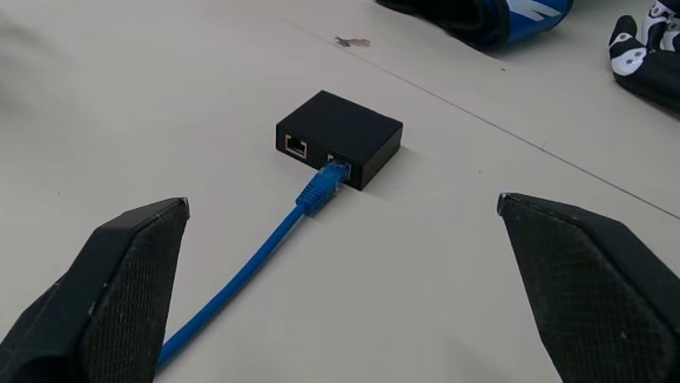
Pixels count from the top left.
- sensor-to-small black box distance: 24.7 cm
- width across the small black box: 5.9 cm
